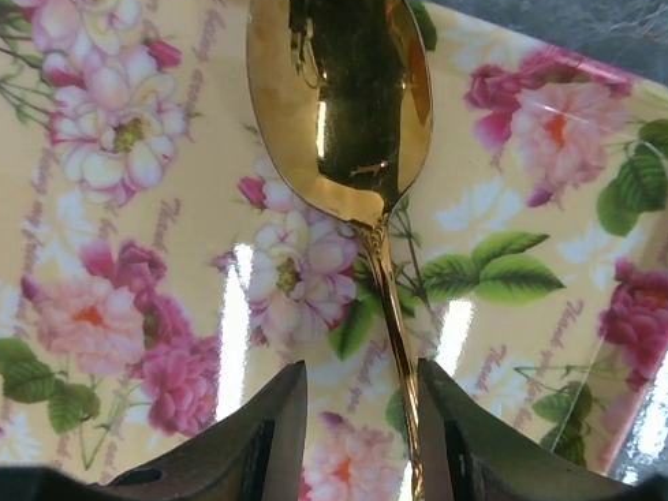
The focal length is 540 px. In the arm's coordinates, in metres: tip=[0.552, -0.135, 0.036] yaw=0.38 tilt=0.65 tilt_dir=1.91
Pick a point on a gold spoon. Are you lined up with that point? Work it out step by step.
Gold spoon: pixel (336, 55)
Where the gripper would land, going straight down: (360, 362)
Offset right in the picture ≈ -0.006 m
Offset up in the picture ≈ 0.080 m
Picture right, in the arm's axes = (cos(yaw), sin(yaw)) = (cos(0.38), sin(0.38)) = (0.929, 0.371)
Picture up, in the arm's axes = (-sin(yaw), cos(yaw)) = (-0.371, 0.929)
Move = offset right · picture right + offset up · picture up = -0.006 · (0.929, 0.371) + 0.080 · (-0.371, 0.929) = (-0.035, 0.072) m
New position = tip + move = (0.552, -0.135) + (-0.035, 0.072) = (0.517, -0.063) m
Distance to move = √((-0.035)² + 0.072²) = 0.080 m
Lined up (within 0.02 m)? 0.080 ≥ 0.02, so no
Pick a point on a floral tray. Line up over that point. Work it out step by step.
Floral tray: pixel (127, 272)
Where the gripper would land, going straight down: (360, 362)
Offset right in the picture ≈ -0.066 m
Offset up in the picture ≈ 0.028 m
Picture right, in the arm's axes = (cos(yaw), sin(yaw)) = (cos(0.38), sin(0.38)) = (0.929, 0.371)
Picture up, in the arm's axes = (-sin(yaw), cos(yaw)) = (-0.371, 0.929)
Move = offset right · picture right + offset up · picture up = -0.066 · (0.929, 0.371) + 0.028 · (-0.371, 0.929) = (-0.072, 0.002) m
New position = tip + move = (0.552, -0.135) + (-0.072, 0.002) = (0.480, -0.133) m
Distance to move = √((-0.072)² + 0.002²) = 0.072 m
Lined up already (within 0.02 m)? 0.072 ≥ 0.02, so no
